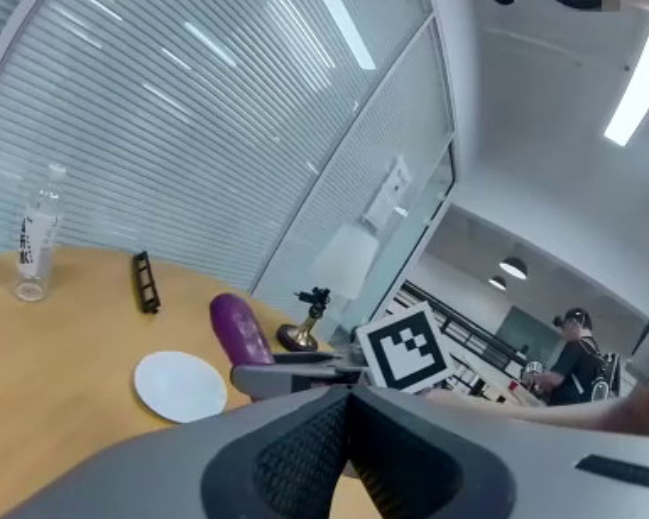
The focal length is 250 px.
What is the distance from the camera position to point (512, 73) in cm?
152.9

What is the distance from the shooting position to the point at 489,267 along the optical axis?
3.736 meters

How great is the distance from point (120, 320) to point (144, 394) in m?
0.191

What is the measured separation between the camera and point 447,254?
4.146 meters

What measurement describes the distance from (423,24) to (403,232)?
1.632 m

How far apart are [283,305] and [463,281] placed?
3.714 metres

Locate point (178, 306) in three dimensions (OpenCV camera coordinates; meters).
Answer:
(-0.359, 0.116, 0.583)

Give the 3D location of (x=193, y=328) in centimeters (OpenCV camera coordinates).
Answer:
(-29.8, 15.6, 54.1)

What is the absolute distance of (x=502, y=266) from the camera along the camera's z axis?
348.8cm

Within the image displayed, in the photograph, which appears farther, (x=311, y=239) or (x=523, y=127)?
(x=523, y=127)

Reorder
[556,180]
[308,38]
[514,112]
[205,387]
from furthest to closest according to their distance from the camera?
[556,180] → [514,112] → [308,38] → [205,387]

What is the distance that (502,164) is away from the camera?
7.922 ft

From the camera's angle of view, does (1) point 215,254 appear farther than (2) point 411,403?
Yes

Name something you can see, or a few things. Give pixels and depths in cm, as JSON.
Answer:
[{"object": "eggplant", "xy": [237, 327], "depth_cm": 24.4}]

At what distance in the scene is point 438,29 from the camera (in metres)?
1.036

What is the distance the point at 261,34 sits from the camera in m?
0.605

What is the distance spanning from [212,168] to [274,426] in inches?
32.33

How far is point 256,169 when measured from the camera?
33.93 inches
